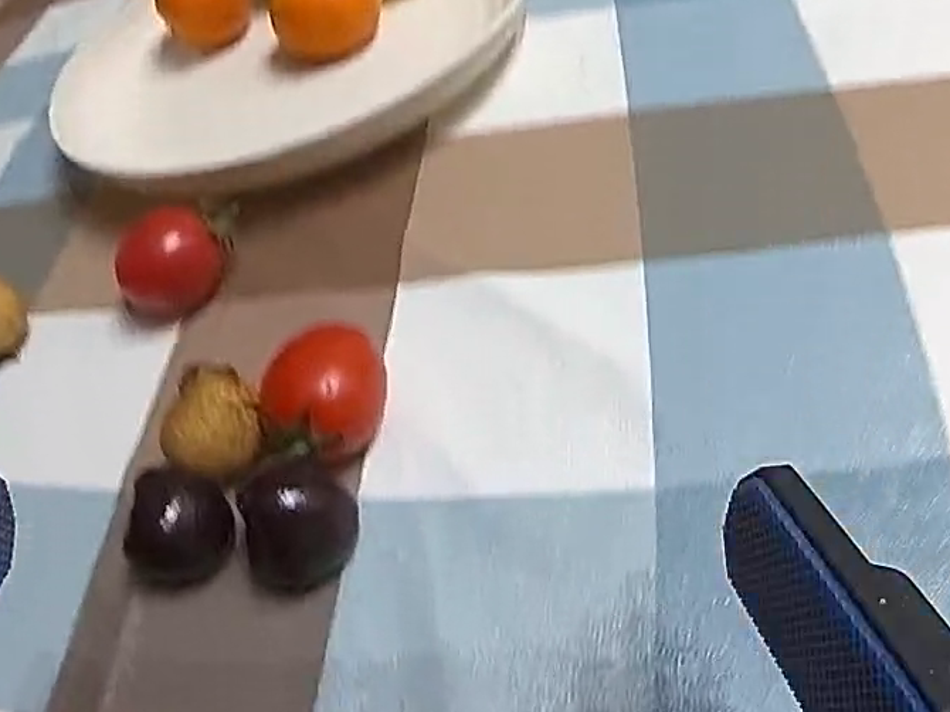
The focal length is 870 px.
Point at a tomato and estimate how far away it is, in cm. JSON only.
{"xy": [323, 390], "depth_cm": 18.7}
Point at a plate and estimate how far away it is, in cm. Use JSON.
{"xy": [142, 108], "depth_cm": 34.9}
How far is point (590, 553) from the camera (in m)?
0.163
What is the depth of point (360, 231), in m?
0.256
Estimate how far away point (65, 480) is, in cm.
22.0
